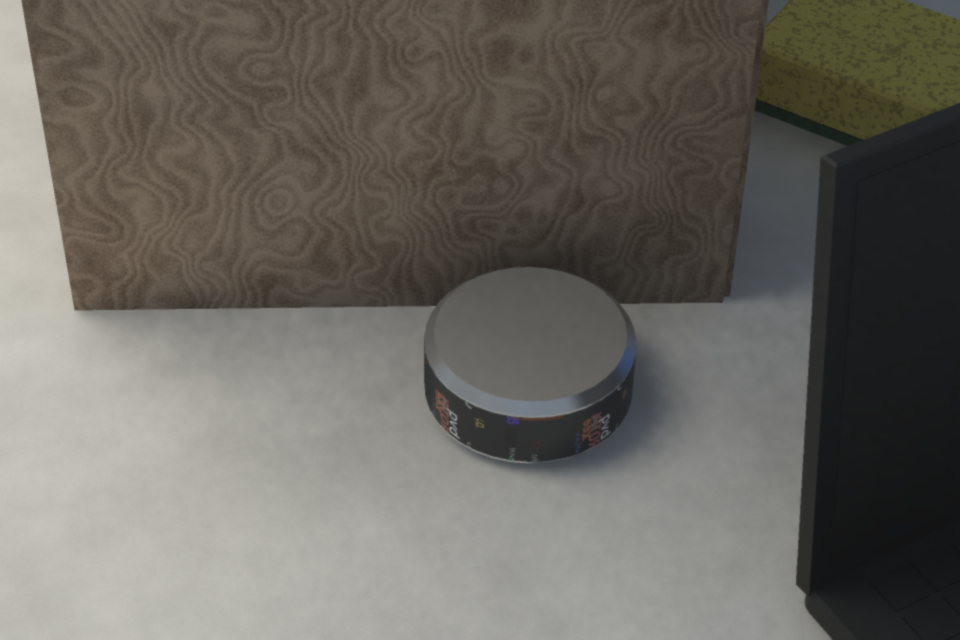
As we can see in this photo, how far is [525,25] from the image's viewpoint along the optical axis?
2.563 feet

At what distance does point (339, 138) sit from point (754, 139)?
9.37 inches

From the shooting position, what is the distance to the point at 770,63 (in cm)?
95.8

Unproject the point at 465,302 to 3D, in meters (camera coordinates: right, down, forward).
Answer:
(-0.006, -0.007, 0.832)

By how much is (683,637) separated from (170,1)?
0.303 meters

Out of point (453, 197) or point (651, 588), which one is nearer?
point (651, 588)

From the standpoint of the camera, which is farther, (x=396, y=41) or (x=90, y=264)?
(x=90, y=264)

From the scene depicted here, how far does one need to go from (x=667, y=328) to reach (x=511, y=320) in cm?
8.3

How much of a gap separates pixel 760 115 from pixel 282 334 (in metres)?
0.265

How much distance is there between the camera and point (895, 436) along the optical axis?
2.399 feet

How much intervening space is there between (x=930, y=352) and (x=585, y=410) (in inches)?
5.65

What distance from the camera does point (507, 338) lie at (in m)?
0.817

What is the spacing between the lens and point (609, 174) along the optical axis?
0.833 metres

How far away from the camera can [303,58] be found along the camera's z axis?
0.789m

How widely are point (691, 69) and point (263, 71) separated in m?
0.166

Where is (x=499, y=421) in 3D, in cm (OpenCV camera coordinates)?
(0.8, 3.9, 79.7)

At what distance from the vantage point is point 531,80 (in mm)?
799

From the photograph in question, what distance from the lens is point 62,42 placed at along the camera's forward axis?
0.780 meters

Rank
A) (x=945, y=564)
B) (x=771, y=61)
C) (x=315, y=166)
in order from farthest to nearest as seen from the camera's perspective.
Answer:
(x=771, y=61)
(x=315, y=166)
(x=945, y=564)

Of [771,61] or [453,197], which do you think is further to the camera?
[771,61]

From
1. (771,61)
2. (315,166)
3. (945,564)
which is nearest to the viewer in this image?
(945,564)

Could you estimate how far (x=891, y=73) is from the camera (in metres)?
0.942

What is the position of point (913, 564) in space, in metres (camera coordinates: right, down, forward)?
(0.161, 0.091, 0.764)
